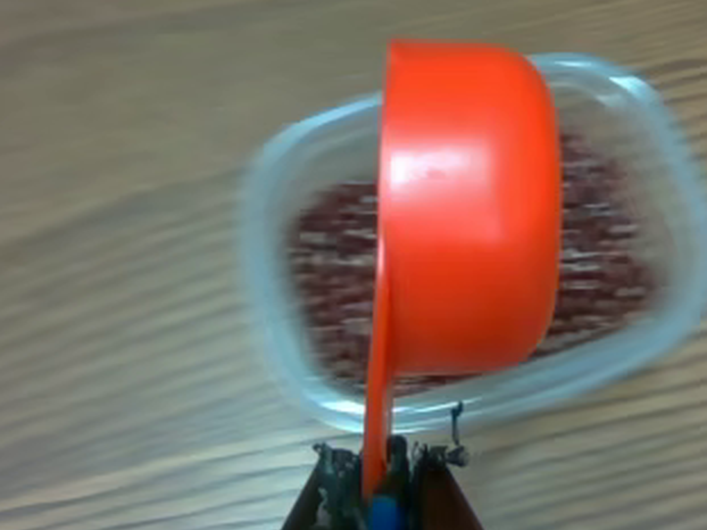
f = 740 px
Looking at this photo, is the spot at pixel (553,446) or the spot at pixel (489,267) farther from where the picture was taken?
The spot at pixel (553,446)

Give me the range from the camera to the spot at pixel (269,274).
About 25 centimeters

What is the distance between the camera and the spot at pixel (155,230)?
About 34 centimeters

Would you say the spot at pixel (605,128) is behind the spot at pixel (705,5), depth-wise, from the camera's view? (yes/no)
No

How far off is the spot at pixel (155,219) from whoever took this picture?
About 34 centimeters

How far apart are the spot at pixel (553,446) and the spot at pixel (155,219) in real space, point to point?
About 20 centimeters

